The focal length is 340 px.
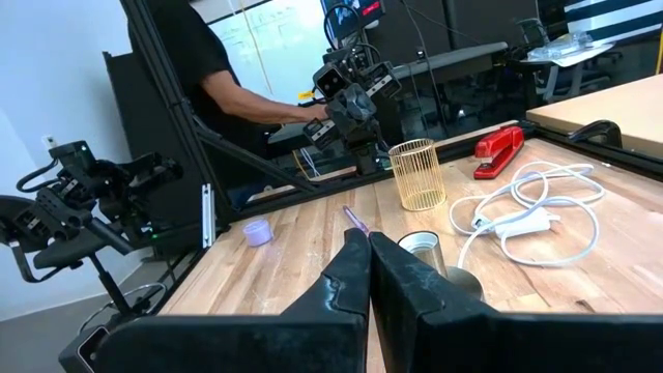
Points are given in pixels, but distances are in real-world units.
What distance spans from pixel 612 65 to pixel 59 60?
150.62 inches

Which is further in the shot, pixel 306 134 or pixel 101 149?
pixel 101 149

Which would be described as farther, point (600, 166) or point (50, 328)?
point (50, 328)

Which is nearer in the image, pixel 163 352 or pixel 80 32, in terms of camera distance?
pixel 163 352

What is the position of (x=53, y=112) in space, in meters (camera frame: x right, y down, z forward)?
(-2.078, -0.556, 2.428)

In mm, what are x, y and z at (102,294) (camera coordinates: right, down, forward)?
(-1829, 822, 2579)

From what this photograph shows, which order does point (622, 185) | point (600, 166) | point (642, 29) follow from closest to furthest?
point (622, 185), point (600, 166), point (642, 29)

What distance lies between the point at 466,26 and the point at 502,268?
3.200 metres

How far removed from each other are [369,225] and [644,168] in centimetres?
39.3

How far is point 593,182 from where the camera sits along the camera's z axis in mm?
469

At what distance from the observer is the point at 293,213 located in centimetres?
73.2

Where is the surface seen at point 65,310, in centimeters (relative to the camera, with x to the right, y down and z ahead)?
(-203.4, 90.8, 248.4)

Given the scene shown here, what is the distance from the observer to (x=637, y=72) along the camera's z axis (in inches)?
79.97

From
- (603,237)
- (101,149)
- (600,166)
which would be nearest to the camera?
(603,237)

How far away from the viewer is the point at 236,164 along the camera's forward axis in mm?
876

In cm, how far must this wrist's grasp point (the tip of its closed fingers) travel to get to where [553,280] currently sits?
30.7

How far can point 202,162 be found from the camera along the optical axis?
2.502ft

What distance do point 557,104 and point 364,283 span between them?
1190 millimetres

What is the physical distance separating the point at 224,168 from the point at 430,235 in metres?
0.630

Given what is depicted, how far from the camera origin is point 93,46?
8.671 feet

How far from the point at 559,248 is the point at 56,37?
3342 millimetres

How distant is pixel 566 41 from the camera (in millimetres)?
2026

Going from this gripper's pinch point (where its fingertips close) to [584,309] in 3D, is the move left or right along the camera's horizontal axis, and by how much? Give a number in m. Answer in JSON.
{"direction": "right", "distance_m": 0.203}

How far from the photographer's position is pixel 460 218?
0.497 meters

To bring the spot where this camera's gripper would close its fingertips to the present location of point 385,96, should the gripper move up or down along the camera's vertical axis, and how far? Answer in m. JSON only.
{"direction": "up", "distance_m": 0.178}

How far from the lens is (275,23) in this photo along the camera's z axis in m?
2.886

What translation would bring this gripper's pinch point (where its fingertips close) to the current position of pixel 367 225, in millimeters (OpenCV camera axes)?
(39, 44, 462)
